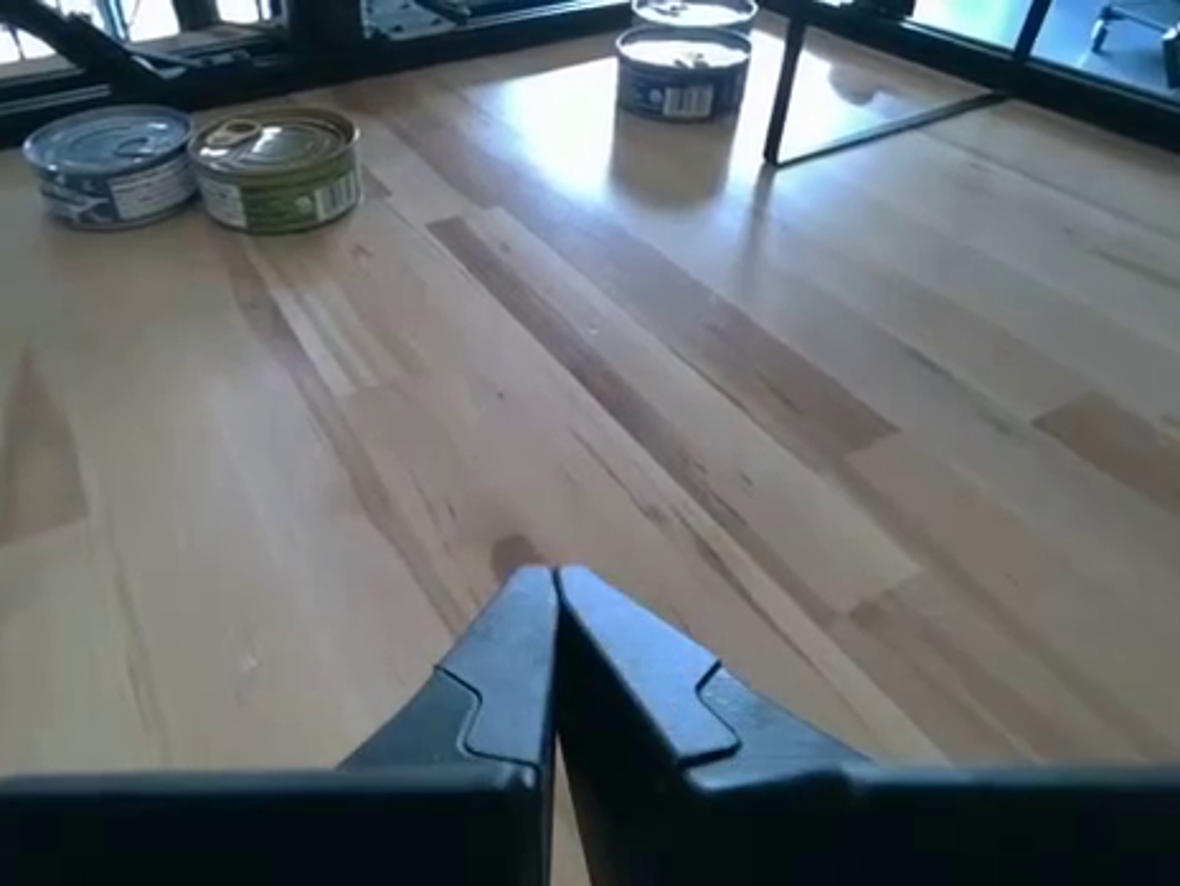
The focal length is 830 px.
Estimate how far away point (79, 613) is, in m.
0.24
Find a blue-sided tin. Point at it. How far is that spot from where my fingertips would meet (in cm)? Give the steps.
Where the fingertips would meet: at (563, 599), depth ≈ 10.9 cm
Blue-sided tin: at (107, 156), depth ≈ 41.4 cm
Ahead = object depth - fingertip depth = 41.4 - 10.9 = 30.5 cm
Right of the fingertips ≈ -20.0 cm
Down from the fingertips ≈ -17.2 cm
Total distance = √(ahead² + right² + down²) = √(30.5² + (-20.0)² + (-17.2)²) = 40.3 cm
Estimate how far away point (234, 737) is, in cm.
21.4
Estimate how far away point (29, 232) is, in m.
0.42
